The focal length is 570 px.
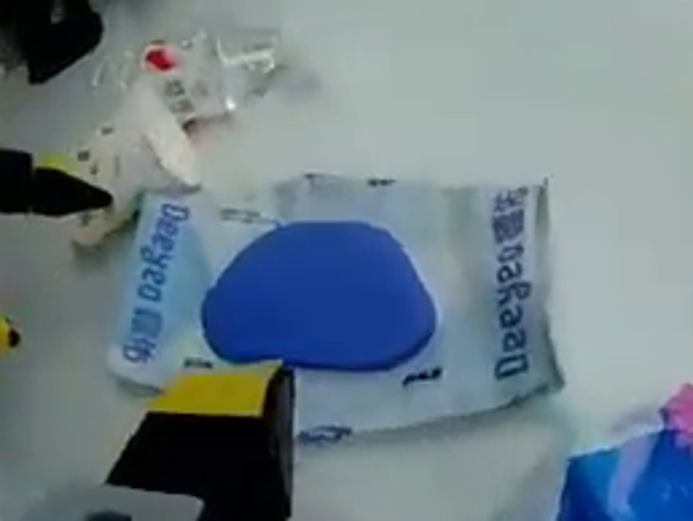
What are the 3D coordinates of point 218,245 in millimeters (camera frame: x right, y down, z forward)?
(-67, -5, 293)

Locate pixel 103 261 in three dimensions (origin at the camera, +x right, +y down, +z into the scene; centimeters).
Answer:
(-15.1, 0.8, 32.9)

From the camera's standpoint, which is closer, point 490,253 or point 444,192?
point 490,253

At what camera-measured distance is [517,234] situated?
0.743 ft

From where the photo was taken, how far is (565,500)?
0.16m

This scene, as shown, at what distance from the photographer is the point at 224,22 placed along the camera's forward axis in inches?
17.44

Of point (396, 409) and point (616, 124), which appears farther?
point (616, 124)

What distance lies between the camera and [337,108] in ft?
1.10

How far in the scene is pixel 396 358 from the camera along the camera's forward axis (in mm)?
228

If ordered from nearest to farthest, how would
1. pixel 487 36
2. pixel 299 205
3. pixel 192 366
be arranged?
pixel 192 366
pixel 299 205
pixel 487 36

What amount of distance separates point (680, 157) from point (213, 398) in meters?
0.24

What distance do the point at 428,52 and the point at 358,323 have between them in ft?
0.63

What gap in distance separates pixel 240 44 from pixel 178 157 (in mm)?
80

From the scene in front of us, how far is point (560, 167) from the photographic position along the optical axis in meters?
0.26

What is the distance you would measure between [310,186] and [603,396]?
0.17 meters

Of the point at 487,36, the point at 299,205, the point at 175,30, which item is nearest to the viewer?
the point at 299,205

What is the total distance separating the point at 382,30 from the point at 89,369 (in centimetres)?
28.9

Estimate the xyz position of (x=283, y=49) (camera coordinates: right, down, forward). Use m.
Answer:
(-0.050, -0.149, 0.391)

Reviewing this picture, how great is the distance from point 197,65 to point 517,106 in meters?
0.20

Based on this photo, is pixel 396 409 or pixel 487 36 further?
pixel 487 36

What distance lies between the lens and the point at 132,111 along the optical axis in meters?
0.29

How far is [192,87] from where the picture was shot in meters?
0.33

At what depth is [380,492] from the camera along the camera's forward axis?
0.21 m
